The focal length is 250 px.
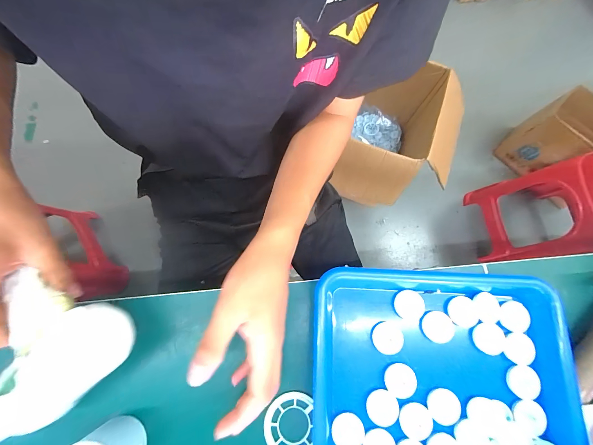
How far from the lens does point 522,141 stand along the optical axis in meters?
1.065

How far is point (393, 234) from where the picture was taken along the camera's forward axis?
1073mm

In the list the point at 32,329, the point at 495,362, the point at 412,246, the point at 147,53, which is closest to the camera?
the point at 147,53

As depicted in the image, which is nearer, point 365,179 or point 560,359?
point 560,359

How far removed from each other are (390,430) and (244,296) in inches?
8.00

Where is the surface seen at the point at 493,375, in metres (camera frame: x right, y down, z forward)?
(0.204, 0.159, 0.263)

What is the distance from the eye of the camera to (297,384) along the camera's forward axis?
265 mm

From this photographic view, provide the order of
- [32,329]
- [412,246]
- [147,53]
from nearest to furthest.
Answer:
[147,53] → [32,329] → [412,246]

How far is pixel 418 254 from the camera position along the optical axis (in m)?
1.051

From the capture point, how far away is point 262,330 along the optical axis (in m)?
0.209

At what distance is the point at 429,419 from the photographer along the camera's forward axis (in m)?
0.253

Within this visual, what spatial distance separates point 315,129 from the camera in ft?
1.077

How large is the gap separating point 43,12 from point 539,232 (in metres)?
1.474

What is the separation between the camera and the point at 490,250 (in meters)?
0.988

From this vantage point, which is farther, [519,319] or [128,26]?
[519,319]

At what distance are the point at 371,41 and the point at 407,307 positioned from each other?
0.275m

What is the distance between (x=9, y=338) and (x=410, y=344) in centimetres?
37.6

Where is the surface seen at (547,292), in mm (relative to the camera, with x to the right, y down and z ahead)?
(259, 72, 262)

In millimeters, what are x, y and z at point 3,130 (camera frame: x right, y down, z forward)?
(-289, -90, 250)

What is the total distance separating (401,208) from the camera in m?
1.113

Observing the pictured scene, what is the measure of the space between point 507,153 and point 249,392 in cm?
141.3

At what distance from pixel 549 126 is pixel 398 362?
1.283m

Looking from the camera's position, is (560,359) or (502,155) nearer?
(560,359)
